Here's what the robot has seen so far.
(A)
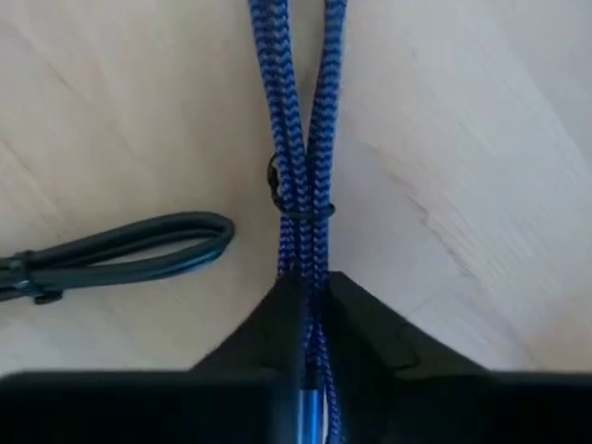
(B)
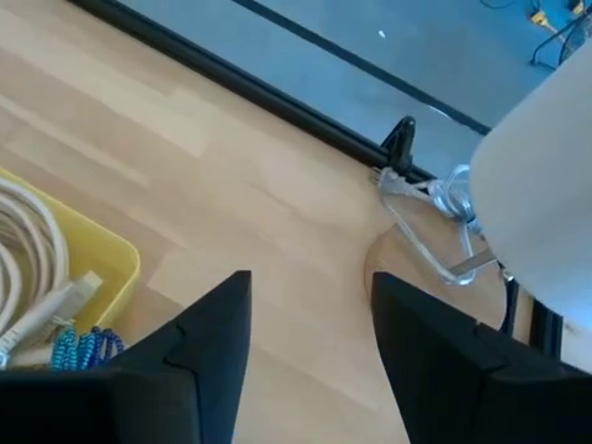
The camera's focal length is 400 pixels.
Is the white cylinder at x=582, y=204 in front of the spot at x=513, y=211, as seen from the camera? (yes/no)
yes
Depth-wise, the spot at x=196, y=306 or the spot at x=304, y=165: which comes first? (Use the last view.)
the spot at x=196, y=306
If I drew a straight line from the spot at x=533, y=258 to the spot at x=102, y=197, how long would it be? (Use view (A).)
0.127 m
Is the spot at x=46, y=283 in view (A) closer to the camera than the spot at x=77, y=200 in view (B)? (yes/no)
yes
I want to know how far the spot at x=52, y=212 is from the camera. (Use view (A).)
0.104 m
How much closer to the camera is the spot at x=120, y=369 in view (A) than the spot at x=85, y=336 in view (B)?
0.120 m
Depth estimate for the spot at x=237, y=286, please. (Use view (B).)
0.092 m
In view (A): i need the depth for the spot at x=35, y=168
0.101 m
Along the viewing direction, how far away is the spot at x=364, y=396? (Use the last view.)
0.358 m
